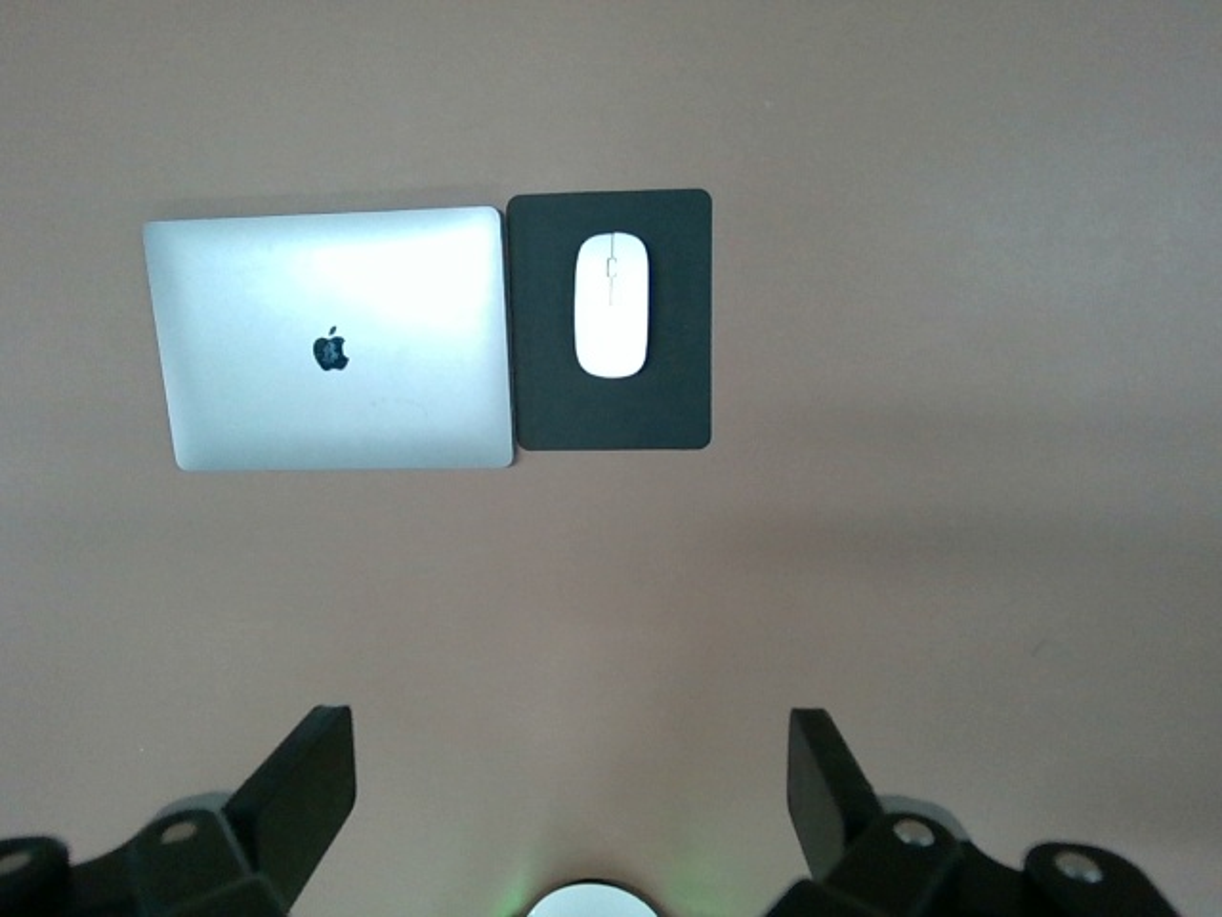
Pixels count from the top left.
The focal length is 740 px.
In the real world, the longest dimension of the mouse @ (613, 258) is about 0.114m.
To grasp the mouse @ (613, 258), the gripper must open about 0.060m.
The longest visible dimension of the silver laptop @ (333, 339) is 0.301m.
